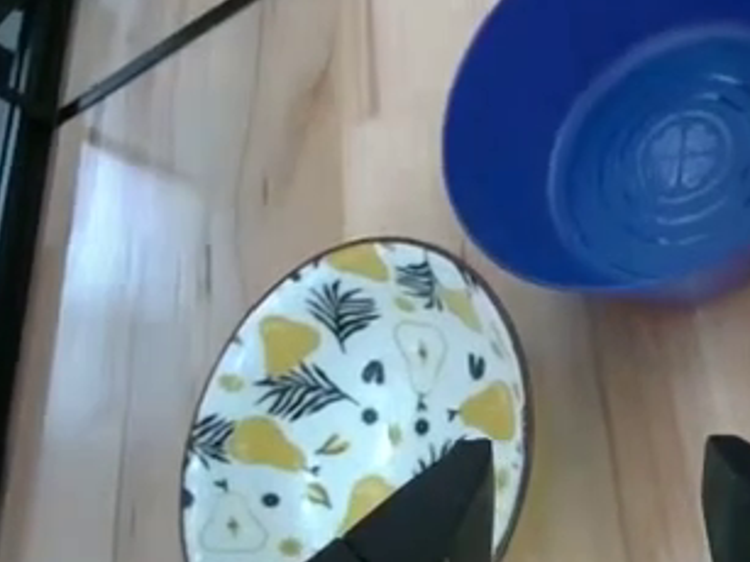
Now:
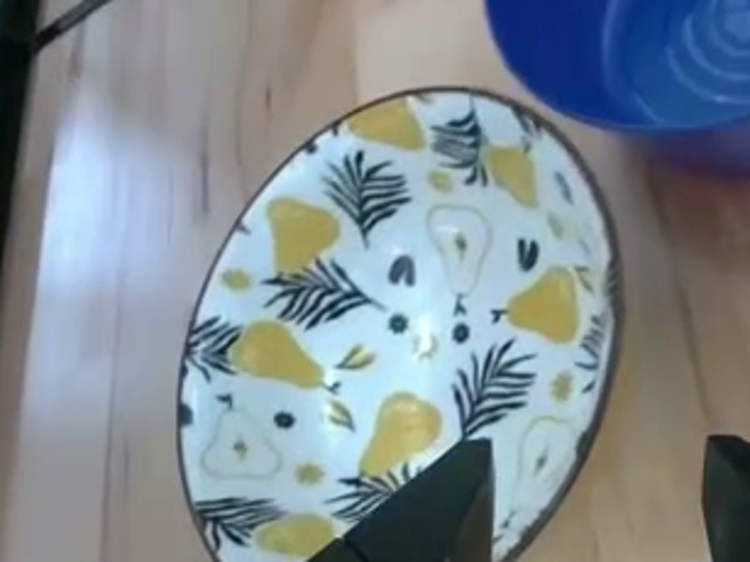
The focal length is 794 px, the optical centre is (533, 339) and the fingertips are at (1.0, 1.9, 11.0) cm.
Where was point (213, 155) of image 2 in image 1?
[216, 241]
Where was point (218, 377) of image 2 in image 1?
[215, 465]
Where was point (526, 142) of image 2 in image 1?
[467, 291]
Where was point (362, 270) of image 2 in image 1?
[339, 371]
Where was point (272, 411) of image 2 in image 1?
[261, 493]
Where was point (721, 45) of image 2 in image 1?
[647, 190]
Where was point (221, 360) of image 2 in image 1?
[218, 451]
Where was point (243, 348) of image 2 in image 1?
[236, 439]
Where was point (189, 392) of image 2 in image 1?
[191, 479]
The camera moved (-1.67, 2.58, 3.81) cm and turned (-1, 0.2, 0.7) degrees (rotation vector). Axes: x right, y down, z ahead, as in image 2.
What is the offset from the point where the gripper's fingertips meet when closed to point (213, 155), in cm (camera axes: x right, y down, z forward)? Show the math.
In image 1: (216, 241)
Lens distortion: small
With the camera's turn undone = (216, 241) rotated by (1, -0.2, -0.7) degrees = (211, 231)
Parallax in y = 231 - 155 = 76 px
Pixels from centre = 231 - 339 = -108 px
Depth = (focal length * move down - pixels from centre * move ahead) / parallax = (794 * 2.58 - (-108) * 3.81) / 76 = (2048.52 - (-411.48)) / 76 = 2460 / 76 = 32.4 cm
Right of the camera = (x - centre x) * depth / focal length = (213 - 533) * 32.4 / 794 = -13.1 cm
Down from the camera = (y - centre y) * depth / focal length = (155 - 339) * 32.4 / 794 = -7.5 cm
Offset = (right, down, depth) - fingertips = (-13.1, -7.5, 32.4) - (1.0, 1.9, 11.0) = (-14.1, -9.4, 21.4) cm
Between the fingers? no
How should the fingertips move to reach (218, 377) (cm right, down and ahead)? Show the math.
In image 1: (215, 465)
Lens distortion: small
With the camera's turn undone = (215, 465) rotated by (1, -0.2, -0.7) degrees = (214, 455)
Parallax in y = 455 - 377 = 78 px
Pixels from centre = 455 - 339 = 116 px
Depth = (focal length * move down - pixels from centre * move ahead) / parallax = (794 * 2.58 - 116 * 3.81) / 78 = (2048.52 - 441.96) / 78 = 1606.56 / 78 = 20.6 cm
Right of the camera = (x - centre x) * depth / focal length = (218 - 533) * 20.6 / 794 = -8.2 cm
Down from the camera = (y - centre y) * depth / focal length = (377 - 339) * 20.6 / 794 = 1.0 cm
Offset = (right, down, depth) - fingertips = (-8.2, 1.0, 20.6) - (1.0, 1.9, 11.0) = (-9.2, -0.9, 9.6) cm
Between the fingers? no
